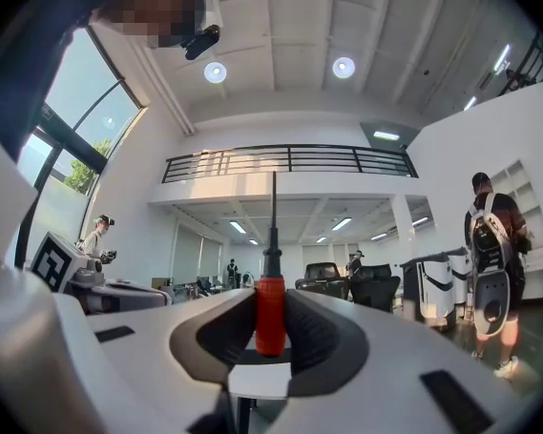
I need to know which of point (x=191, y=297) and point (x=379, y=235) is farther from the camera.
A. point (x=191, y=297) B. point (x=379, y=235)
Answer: B
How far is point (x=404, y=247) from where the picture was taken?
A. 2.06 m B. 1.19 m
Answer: A
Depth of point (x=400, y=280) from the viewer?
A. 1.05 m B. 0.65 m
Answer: A
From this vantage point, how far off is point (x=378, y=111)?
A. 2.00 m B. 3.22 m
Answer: B
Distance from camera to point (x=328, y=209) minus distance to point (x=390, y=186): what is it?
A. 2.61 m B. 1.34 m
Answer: B
